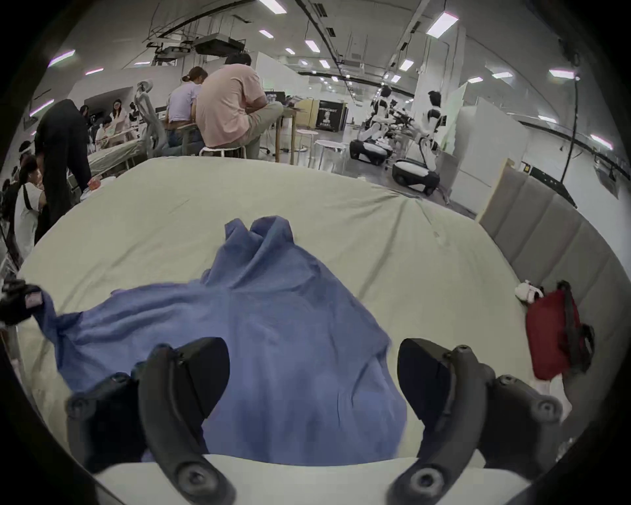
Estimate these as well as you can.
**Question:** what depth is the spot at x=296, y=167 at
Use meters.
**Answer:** The camera is 0.736 m from the spot at x=296, y=167.

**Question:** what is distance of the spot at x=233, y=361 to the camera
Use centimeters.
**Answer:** Around 18.3 cm.

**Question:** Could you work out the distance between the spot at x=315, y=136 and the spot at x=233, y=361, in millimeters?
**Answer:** Just about 2663 mm.

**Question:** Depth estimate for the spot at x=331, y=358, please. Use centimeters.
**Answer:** Roughly 20.8 cm from the viewpoint.

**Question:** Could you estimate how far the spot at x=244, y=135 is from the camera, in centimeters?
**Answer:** It's 104.1 cm away.

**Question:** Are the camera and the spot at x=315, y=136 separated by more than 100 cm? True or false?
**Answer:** True

